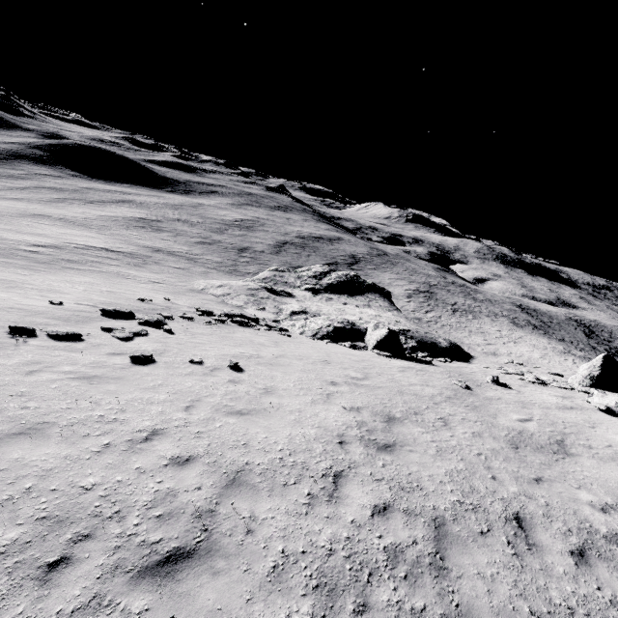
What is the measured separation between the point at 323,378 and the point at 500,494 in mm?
6683

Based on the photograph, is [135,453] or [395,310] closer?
[135,453]

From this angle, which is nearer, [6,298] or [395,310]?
[6,298]

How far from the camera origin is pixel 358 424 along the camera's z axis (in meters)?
9.37

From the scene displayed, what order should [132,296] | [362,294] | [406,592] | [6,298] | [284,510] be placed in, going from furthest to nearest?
[362,294] → [132,296] → [6,298] → [284,510] → [406,592]

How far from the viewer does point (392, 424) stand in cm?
985

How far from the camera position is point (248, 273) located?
4809cm

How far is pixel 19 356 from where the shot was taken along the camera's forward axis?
8.69m

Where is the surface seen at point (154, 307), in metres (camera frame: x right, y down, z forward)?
(-9.61, -0.09, 19.28)

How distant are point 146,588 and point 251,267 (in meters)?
49.8

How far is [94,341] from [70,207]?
2706 inches

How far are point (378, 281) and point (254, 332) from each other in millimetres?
51796

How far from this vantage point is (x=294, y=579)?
4562 mm

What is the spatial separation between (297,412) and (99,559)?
5580 mm

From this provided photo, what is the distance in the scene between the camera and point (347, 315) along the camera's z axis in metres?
31.1

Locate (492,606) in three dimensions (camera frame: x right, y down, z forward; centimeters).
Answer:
(293, 474, 492)

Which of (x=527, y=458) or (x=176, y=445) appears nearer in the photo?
(x=176, y=445)

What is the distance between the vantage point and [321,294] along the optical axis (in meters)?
39.2

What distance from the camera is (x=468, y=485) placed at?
25.0 feet

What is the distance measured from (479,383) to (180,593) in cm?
1649

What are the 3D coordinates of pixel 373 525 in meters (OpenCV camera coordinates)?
(1.21, 4.08, 5.82)

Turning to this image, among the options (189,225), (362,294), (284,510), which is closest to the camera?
(284,510)

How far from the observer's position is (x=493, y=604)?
16.3ft
